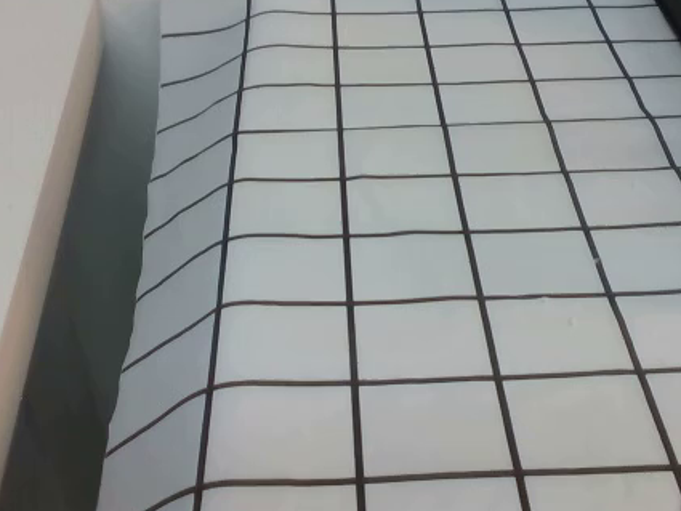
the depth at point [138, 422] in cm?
33.0 centimeters
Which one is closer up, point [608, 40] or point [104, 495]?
point [104, 495]
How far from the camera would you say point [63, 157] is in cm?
46.2 centimeters
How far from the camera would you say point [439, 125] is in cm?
46.5 centimeters
